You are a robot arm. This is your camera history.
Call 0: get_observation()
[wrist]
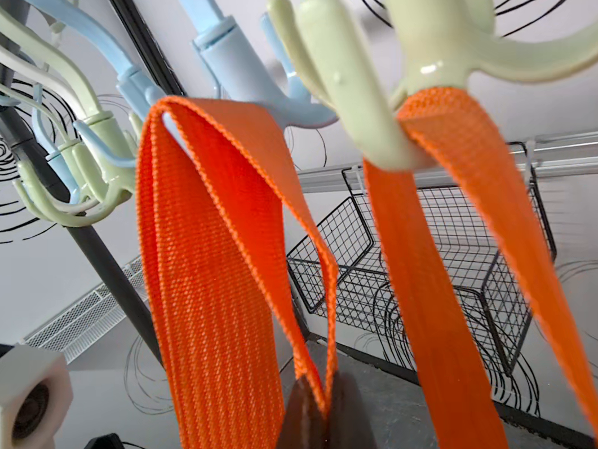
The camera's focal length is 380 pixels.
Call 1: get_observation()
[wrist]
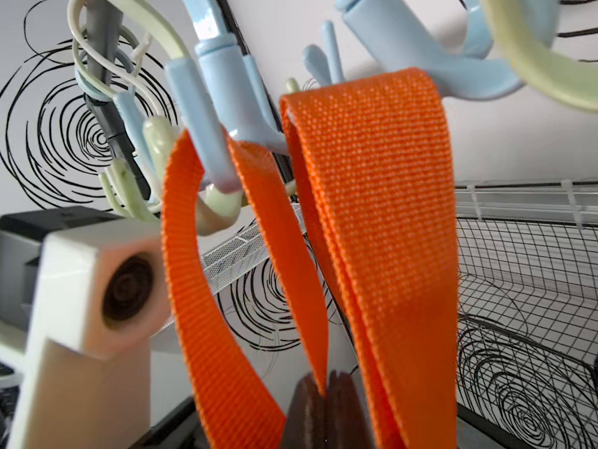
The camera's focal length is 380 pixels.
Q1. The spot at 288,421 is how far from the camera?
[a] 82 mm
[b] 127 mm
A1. [a] 82 mm

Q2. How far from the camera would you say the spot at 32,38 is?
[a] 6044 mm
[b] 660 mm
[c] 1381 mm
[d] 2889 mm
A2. [b] 660 mm

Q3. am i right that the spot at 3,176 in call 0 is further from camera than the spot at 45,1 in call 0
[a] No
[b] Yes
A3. [b] Yes

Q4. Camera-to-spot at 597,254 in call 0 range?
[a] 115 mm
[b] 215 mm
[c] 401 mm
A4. [c] 401 mm

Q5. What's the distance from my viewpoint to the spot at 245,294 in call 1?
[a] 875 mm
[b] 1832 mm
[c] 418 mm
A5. [a] 875 mm

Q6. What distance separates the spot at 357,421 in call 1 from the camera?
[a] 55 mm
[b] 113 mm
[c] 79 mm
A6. [c] 79 mm

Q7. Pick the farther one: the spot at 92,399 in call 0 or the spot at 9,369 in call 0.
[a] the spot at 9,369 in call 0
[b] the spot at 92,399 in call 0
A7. [b] the spot at 92,399 in call 0

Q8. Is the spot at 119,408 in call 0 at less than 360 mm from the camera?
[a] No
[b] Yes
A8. [a] No

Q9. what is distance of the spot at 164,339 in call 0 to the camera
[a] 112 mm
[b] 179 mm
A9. [a] 112 mm

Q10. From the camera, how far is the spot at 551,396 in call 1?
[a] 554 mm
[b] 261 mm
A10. [a] 554 mm

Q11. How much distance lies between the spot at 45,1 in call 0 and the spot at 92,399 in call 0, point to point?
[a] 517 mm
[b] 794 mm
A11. [b] 794 mm

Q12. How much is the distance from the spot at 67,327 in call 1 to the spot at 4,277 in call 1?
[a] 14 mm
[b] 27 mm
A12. [b] 27 mm

